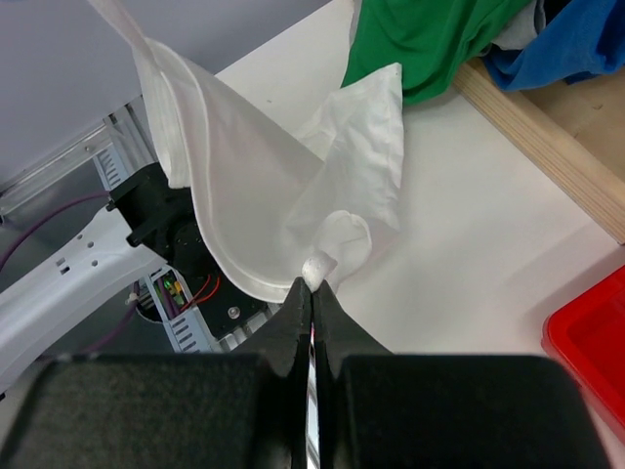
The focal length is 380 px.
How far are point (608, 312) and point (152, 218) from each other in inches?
17.07

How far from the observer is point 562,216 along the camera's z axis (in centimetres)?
40.7

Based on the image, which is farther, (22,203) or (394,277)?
(22,203)

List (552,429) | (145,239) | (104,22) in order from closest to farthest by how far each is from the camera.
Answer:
(552,429) < (145,239) < (104,22)

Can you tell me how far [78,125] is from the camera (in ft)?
1.92

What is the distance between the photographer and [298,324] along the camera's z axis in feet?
0.32

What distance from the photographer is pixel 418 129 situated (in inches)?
18.92

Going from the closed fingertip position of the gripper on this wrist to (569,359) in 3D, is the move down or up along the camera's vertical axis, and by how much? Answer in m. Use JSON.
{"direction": "down", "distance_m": 0.074}

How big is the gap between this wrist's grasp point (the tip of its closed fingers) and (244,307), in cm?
29.9

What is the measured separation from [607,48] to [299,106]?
1.185 feet

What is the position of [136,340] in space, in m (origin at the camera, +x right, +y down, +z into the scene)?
(-0.214, 0.121, 0.451)

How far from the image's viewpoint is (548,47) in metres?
0.28

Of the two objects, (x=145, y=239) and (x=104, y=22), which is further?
(x=104, y=22)

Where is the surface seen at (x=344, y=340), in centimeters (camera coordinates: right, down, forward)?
(0.6, 2.3, 8.6)

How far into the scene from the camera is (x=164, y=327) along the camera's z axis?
450 mm

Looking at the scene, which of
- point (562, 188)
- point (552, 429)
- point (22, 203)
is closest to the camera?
point (552, 429)

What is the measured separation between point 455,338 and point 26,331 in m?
0.40

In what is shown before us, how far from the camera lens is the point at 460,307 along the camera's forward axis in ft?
1.30

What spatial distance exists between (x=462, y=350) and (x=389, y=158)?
221 mm

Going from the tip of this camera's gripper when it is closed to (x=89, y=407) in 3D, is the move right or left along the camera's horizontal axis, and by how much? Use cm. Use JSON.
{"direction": "left", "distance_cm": 1.7}

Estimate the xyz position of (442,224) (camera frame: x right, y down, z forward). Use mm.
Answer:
(142, -16, 430)

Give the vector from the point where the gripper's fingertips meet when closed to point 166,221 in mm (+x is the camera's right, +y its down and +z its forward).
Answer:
(-128, -34, 182)

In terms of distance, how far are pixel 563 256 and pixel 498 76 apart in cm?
20.0

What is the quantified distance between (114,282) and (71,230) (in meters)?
0.25

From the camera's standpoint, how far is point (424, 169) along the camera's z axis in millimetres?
459

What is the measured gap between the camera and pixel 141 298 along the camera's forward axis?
0.47 m

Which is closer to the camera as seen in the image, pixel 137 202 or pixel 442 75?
pixel 137 202
